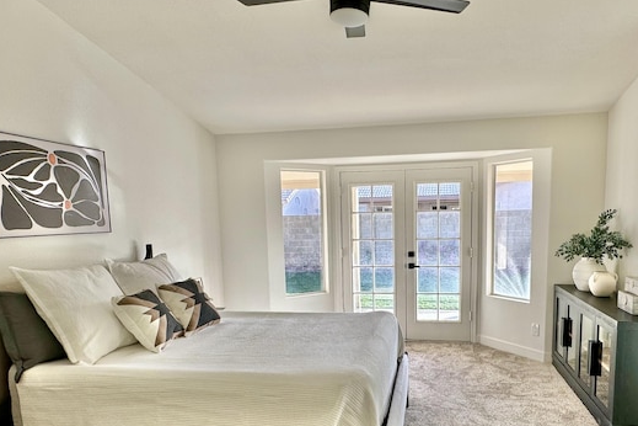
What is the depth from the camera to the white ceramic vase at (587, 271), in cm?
347.5
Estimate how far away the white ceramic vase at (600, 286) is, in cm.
323.4
